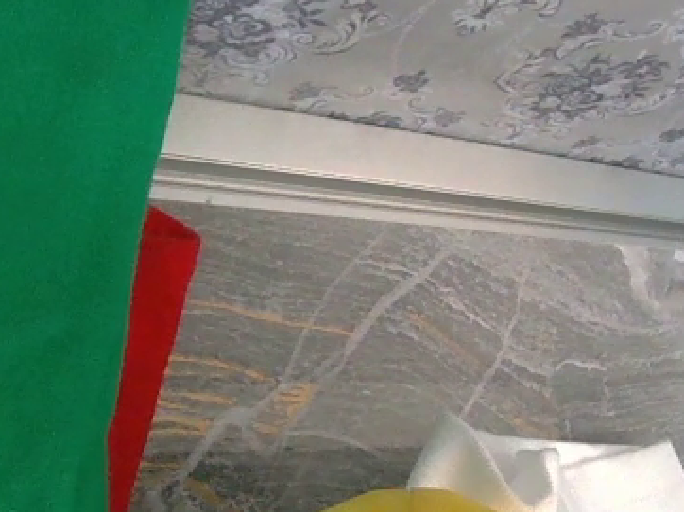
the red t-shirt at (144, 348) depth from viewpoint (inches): 7
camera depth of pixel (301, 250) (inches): 8
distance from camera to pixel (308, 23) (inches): 8
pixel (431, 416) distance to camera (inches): 9
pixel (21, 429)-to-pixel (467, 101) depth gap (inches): 5
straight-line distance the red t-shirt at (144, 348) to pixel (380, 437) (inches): 3
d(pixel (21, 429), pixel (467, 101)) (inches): 7
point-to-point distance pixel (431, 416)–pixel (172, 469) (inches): 3
